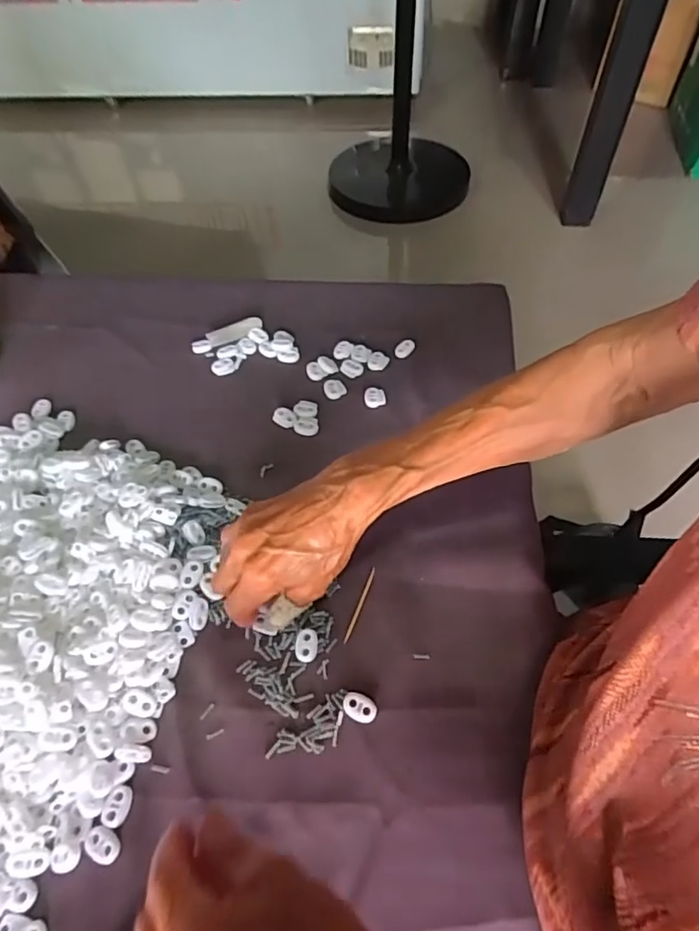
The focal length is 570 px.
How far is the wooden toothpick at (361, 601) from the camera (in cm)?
42.1
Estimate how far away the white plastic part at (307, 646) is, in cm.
40.3
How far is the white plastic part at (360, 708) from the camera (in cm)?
37.2
